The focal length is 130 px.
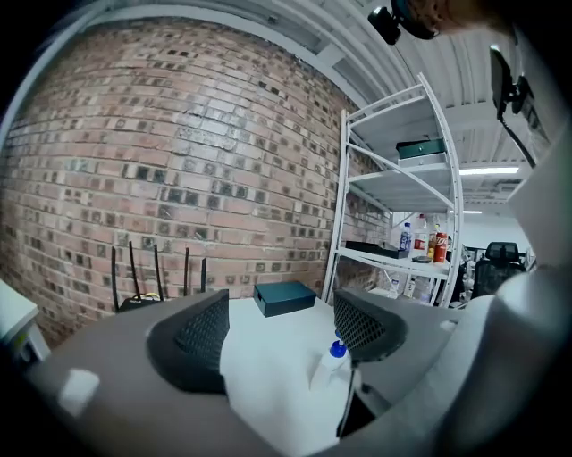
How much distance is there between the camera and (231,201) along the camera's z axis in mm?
499

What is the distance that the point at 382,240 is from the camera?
123.7 cm

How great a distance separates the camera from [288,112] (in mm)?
593

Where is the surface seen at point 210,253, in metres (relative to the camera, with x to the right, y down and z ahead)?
(-0.279, 0.104, 0.468)

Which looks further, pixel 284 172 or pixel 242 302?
pixel 284 172

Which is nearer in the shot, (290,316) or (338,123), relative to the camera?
(290,316)

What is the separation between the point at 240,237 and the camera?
525 mm

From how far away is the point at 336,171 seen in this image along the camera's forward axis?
795 millimetres

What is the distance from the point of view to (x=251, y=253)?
1.811 feet

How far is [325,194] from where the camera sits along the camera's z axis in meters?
0.753

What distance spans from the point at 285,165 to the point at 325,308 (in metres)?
0.690

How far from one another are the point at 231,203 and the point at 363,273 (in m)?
1.173

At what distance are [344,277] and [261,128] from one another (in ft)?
3.435

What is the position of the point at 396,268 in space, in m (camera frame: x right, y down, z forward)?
(0.448, 0.171, 0.436)

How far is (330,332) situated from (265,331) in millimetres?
222

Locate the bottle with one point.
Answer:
(330, 365)

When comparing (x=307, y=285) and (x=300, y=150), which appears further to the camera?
(x=307, y=285)

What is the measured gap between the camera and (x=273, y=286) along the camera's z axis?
560mm
